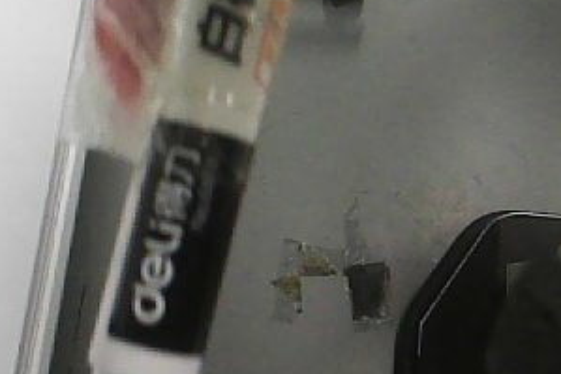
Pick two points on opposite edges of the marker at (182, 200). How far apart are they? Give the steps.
Actual span ≈ 1.5 cm
Opposite edges: (129, 188), (237, 213)
Span in the image = sqrt((237 - 129)^2 + (213 - 188)^2) = 111 px
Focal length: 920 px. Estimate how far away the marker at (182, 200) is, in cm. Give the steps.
Depth = focal length * actual span / span in the image = 920 * 1.5 / 111 = 12.4 cm
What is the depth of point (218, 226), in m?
0.12
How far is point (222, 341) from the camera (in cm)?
109.2
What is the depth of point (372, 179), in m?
1.14
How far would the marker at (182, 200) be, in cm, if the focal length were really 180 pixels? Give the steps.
Depth = focal length * actual span / span in the image = 180 * 1.5 / 111 = 2.4 cm
